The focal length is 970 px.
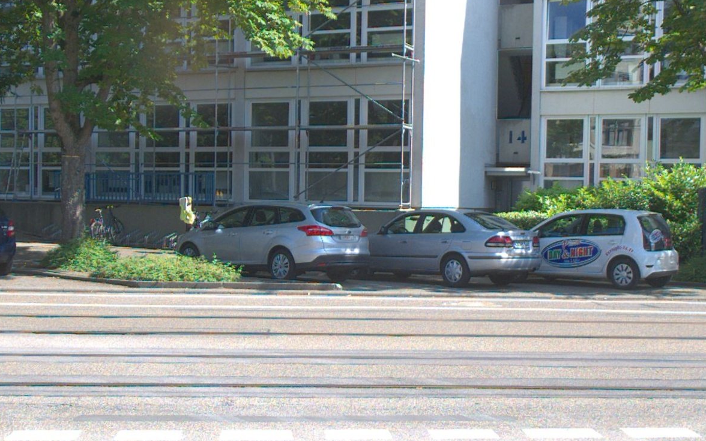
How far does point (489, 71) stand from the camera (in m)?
32.6

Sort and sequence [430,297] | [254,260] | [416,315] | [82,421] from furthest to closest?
[254,260] → [430,297] → [416,315] → [82,421]

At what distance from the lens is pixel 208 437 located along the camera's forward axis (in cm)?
656

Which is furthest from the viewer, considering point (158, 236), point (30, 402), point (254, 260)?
point (158, 236)

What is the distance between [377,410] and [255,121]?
2205 centimetres

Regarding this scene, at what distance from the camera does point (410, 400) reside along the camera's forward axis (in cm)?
768

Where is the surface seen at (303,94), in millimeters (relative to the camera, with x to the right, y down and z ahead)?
(-1412, -3418, 27555)

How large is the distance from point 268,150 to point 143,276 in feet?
38.4

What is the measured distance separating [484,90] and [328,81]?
6.92 meters

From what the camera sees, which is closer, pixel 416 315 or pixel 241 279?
pixel 416 315

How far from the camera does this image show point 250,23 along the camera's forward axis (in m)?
19.6

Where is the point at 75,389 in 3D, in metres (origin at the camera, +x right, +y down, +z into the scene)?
(-2.27, 1.32, 7.90)

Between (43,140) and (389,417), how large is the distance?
86.8 ft

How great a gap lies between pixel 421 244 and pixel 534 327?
6.65 m

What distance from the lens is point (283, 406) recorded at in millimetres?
7513

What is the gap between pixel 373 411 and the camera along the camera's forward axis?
24.1ft

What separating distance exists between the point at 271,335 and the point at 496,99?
23.7 meters

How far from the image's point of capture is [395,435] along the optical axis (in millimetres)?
6643

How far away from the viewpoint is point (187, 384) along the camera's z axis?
8.17 meters

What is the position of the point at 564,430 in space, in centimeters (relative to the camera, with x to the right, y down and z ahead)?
(150, 142, 687)

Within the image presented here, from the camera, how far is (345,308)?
14.2 m

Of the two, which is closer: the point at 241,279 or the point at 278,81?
the point at 241,279
